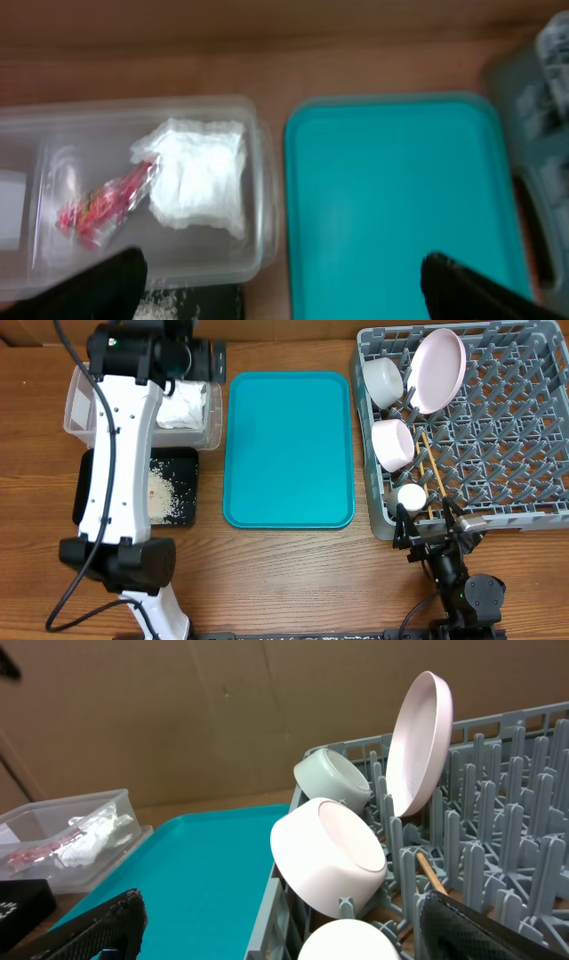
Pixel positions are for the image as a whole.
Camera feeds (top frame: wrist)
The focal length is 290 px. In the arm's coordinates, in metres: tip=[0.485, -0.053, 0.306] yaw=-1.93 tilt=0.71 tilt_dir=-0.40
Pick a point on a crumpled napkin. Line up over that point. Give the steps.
Crumpled napkin: pixel (201, 173)
Spot straight below the gripper: (276, 242)
Offset right in the picture ≈ -0.095 m
Offset up in the picture ≈ 0.083 m
Picture right, in the arm's axes = (cos(yaw), sin(yaw)) = (cos(-1.93), sin(-1.93)) = (-0.352, -0.936)
Picture up, in the arm's axes = (-sin(yaw), cos(yaw)) = (0.936, -0.352)
Move = offset right × picture right + offset up × picture up = -0.095 × (-0.352, -0.936) + 0.083 × (0.936, -0.352) = (0.111, 0.060) m
Target = tip + move = (0.485, -0.053) + (0.111, 0.060) = (0.596, 0.007) m
Length of the move = √(0.111² + 0.060²) = 0.126 m
Lined up before moving (within 0.02 m)? 0.126 ≥ 0.02, so no
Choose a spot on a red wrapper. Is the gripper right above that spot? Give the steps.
Red wrapper: pixel (102, 202)
Spot straight below the gripper: (276, 242)
Offset right in the picture ≈ -0.217 m
Offset up in the picture ≈ 0.045 m
Picture right, in the arm's axes = (cos(yaw), sin(yaw)) = (cos(-1.93), sin(-1.93)) = (-0.352, -0.936)
Picture up, in the arm's axes = (-sin(yaw), cos(yaw)) = (0.936, -0.352)
Move = offset right × picture right + offset up × picture up = -0.217 × (-0.352, -0.936) + 0.045 × (0.936, -0.352) = (0.119, 0.187) m
Target = tip + move = (0.485, -0.053) + (0.119, 0.187) = (0.604, 0.134) m
Length of the move = √(0.119² + 0.187²) = 0.222 m
Lined up (within 0.02 m)? 0.222 ≥ 0.02, so no
